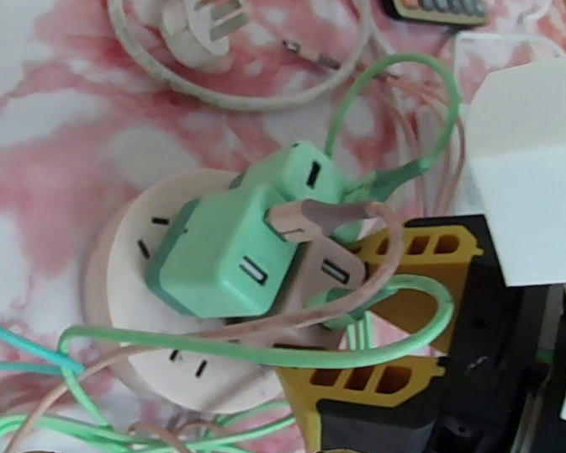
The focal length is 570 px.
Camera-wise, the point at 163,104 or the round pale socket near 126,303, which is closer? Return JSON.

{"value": "round pale socket near 126,303"}

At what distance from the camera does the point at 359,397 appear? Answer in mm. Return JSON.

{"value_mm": 164}

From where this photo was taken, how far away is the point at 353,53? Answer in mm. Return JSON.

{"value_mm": 341}

